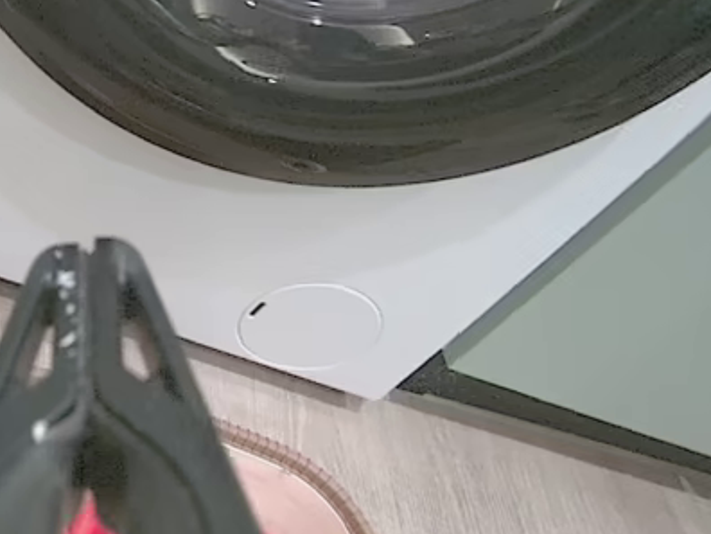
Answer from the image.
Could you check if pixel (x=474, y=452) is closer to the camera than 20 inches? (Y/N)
N
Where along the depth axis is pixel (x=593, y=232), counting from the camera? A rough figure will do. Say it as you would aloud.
twenty-eight inches
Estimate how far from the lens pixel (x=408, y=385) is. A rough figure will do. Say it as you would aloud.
thirty-six inches
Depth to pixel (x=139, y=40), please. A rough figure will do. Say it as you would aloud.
nineteen inches
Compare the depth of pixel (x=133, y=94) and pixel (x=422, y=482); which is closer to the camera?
pixel (x=133, y=94)
